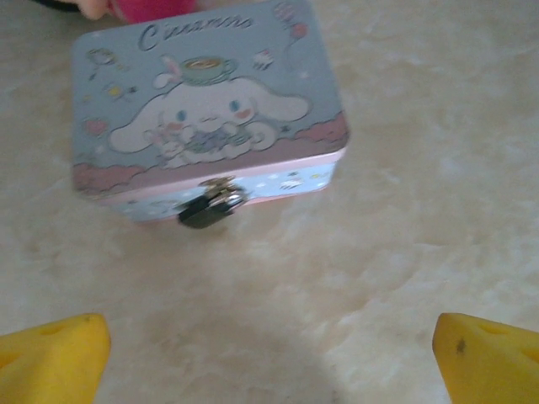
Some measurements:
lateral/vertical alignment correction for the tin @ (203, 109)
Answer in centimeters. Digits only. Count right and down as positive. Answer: (-4.3, -3.5)
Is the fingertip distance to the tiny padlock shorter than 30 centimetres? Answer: Yes.
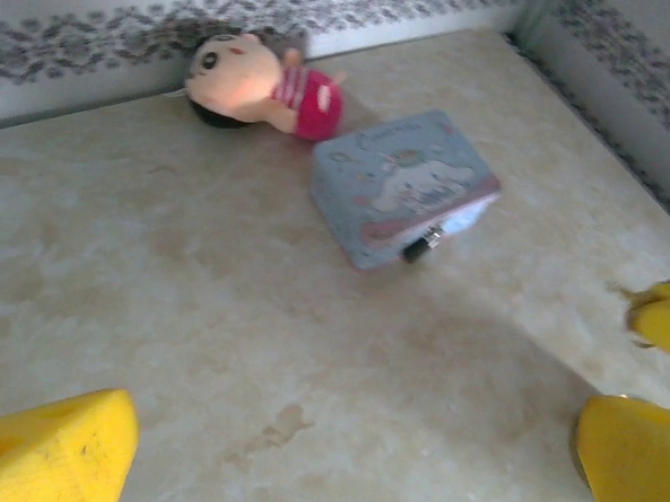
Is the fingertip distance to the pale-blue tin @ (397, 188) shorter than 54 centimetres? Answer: Yes.
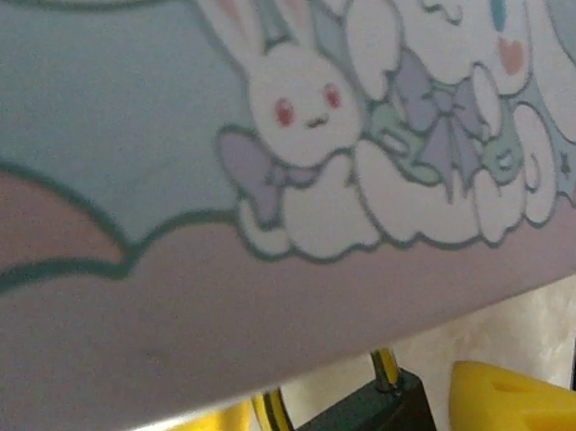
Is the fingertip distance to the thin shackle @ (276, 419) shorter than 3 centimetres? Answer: Yes.
